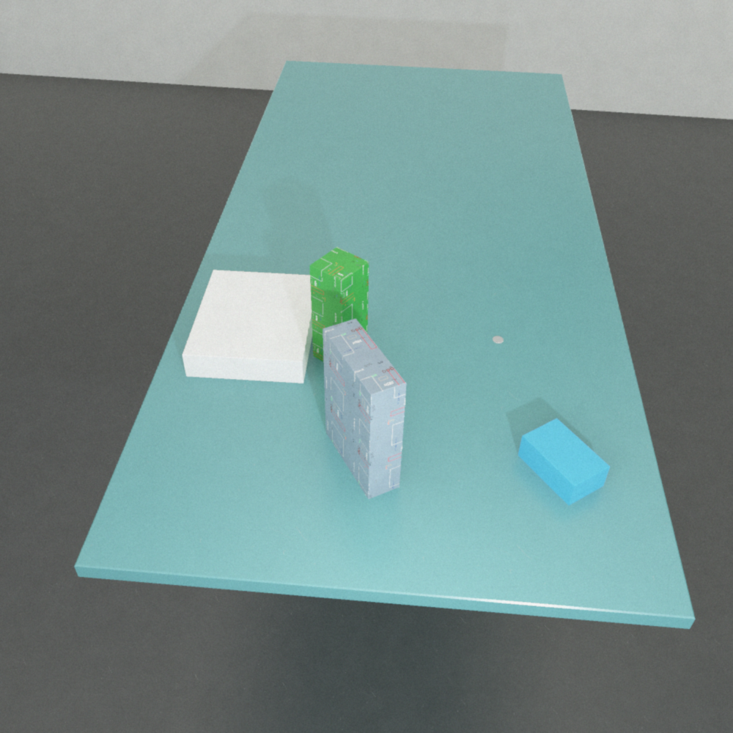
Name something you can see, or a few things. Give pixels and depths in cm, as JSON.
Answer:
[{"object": "box", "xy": [337, 293], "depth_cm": 129.7}]

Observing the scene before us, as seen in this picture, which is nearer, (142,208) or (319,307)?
(319,307)

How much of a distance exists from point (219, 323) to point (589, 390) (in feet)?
2.215

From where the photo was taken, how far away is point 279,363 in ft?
4.468

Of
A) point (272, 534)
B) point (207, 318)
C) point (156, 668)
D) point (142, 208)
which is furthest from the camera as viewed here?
point (142, 208)

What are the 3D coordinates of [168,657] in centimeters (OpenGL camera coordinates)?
(-49.8, -73.3, -197.6)

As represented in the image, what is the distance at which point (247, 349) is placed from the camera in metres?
1.376

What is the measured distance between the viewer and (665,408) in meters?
2.653

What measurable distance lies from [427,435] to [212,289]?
0.517 metres

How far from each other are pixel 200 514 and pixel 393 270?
703mm

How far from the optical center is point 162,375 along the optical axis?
55.08 inches

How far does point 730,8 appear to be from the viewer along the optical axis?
155.25 inches

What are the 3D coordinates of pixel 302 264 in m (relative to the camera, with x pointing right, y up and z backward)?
(-0.136, 0.215, -1.656)

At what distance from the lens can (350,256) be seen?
1323mm

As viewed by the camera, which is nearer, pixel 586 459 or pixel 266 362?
pixel 586 459

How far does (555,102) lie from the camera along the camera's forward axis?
227.4 centimetres

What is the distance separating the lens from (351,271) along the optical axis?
1.292 meters

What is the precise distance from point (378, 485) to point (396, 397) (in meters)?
0.180
